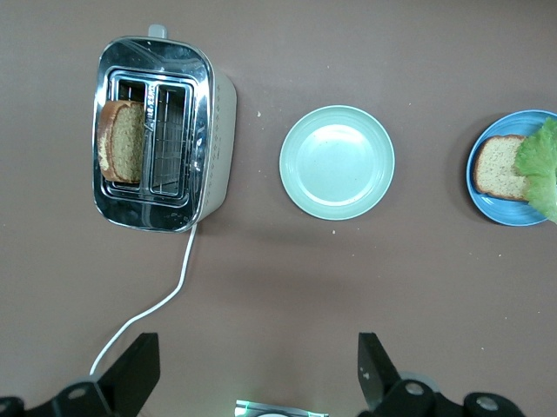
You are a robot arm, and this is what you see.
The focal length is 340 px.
Query: If the picture stays fixed, which way must the frame move to put the toaster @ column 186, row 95 in the centre, right or left? Format: JSON
Result: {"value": "left"}
Query: If someone said the camera shows the toaster on the gripper's right, would you agree or disagree? Format: JSON
Result: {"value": "disagree"}
